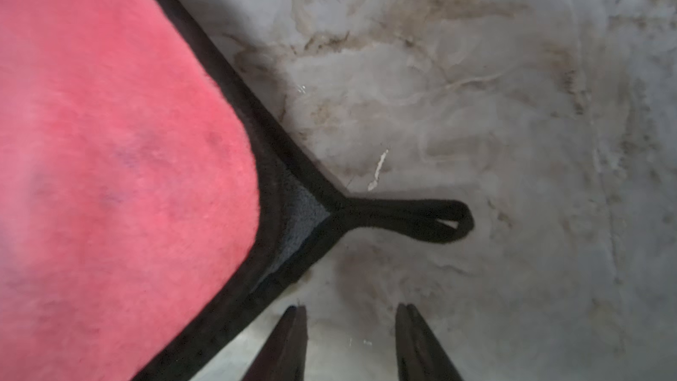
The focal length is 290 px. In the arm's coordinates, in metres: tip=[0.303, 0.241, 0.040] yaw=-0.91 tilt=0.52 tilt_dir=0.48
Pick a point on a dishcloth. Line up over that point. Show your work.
Dishcloth: pixel (82, 123)
Where the gripper would land: (349, 290)
Offset right in the image: about -0.092 m
Offset up in the image: about 0.060 m
Image right, in the arm's axes = (cos(yaw), sin(yaw)) = (cos(-0.91), sin(-0.91)) = (0.614, -0.790)
Image up, in the arm's axes = (-sin(yaw), cos(yaw)) = (0.790, 0.614)
Move = offset right * image right + offset up * image up = -0.092 * (0.614, -0.790) + 0.060 * (0.790, 0.614) = (-0.009, 0.110) m
New position = tip + move = (0.303, 0.241) + (-0.009, 0.110) = (0.294, 0.351) m
Length of the move = sqrt((-0.009)^2 + 0.110^2) = 0.110 m
Lined up before moving (within 0.02 m)? 0.110 >= 0.02, so no
